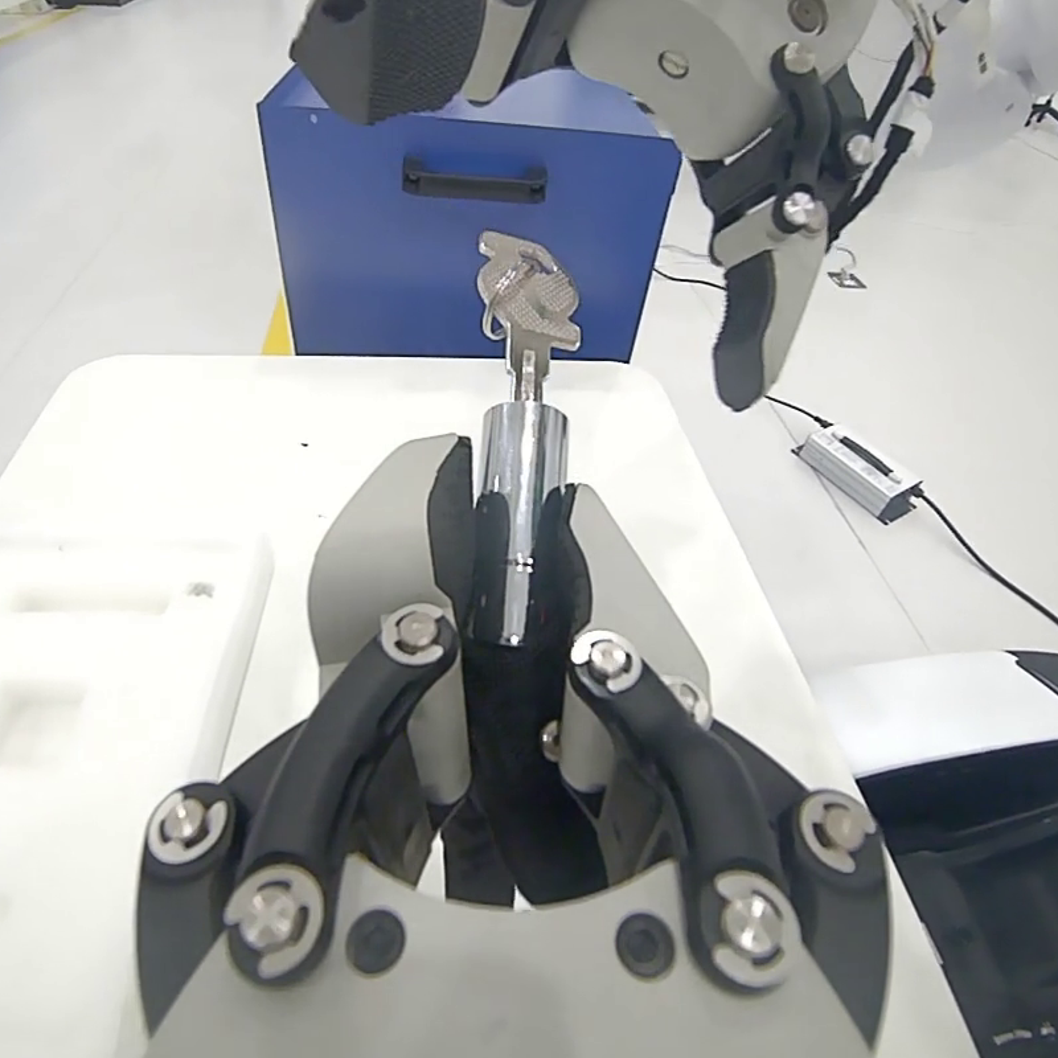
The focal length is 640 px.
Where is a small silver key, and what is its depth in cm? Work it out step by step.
Position in the image: (530, 299)
Edges: (483, 316), (572, 313)
Span in pixels = √((572 - 483)² + (316 - 313)²) = 89 px
Real span ≈ 2.1 cm
Depth = focal length × real span / span in pixels = 640 × 2.1 / 89 = 15.1 cm
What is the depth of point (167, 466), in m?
0.524
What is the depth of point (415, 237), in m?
0.651
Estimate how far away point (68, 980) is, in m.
0.248
